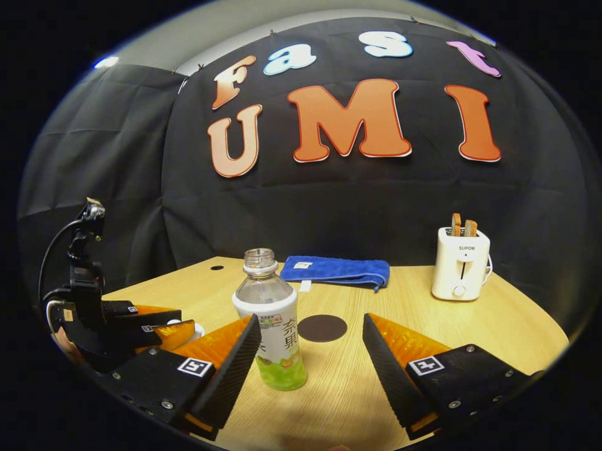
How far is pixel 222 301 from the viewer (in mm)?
408

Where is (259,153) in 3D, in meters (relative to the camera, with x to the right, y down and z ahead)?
(-0.137, -0.269, 0.619)

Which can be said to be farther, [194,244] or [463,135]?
[194,244]

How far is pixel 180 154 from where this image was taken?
80.4 cm

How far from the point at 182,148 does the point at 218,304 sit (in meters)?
0.851

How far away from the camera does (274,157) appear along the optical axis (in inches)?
23.58

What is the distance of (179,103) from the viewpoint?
81.9 centimetres

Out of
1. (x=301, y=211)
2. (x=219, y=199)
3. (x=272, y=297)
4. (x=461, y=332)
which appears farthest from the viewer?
(x=219, y=199)

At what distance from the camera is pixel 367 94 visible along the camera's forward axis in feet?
1.403

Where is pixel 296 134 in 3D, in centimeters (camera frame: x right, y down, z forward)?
(-1.5, -31.2, 55.1)

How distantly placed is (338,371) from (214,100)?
1.094 m

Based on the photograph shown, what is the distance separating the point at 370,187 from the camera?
0.499 m

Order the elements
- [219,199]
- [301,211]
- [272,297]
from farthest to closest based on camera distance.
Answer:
1. [219,199]
2. [301,211]
3. [272,297]

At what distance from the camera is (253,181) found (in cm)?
65.1

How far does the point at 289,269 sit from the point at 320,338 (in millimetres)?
310

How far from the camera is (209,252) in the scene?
31.24 inches

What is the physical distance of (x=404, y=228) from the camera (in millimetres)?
491

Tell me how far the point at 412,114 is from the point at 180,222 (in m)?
0.969

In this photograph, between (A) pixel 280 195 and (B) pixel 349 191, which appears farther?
(A) pixel 280 195

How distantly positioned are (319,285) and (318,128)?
1.597 ft

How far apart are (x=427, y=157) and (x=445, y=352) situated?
0.506m

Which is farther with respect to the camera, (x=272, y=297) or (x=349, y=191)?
(x=349, y=191)

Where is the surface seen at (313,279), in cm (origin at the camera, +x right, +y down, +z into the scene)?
(3.1, 15.7, 49.8)
